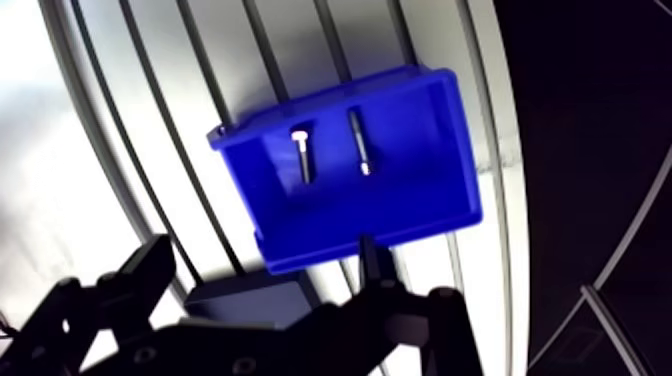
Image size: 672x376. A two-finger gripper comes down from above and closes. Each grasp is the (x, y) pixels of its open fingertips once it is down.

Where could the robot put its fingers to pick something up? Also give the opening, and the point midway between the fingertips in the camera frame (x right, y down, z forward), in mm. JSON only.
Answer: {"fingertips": [[328, 164], [396, 137]], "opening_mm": 56, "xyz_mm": [23, -36, 291]}

